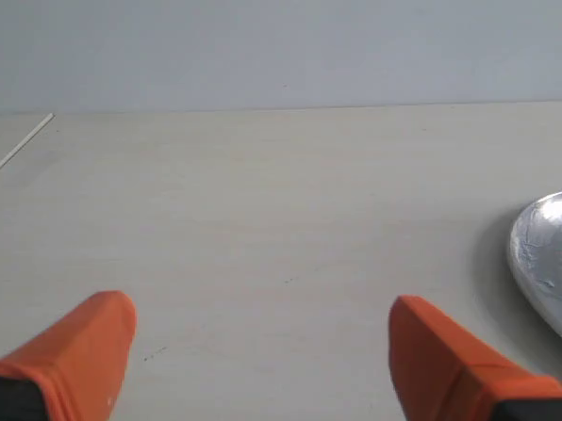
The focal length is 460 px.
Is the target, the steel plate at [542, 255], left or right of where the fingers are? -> Right
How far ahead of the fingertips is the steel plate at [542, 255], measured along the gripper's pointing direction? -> Around 0.229 meters
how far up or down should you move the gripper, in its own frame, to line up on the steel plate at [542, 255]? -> Down 0.094 meters
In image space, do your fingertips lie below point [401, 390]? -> No
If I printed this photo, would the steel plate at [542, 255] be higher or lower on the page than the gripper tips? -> Higher
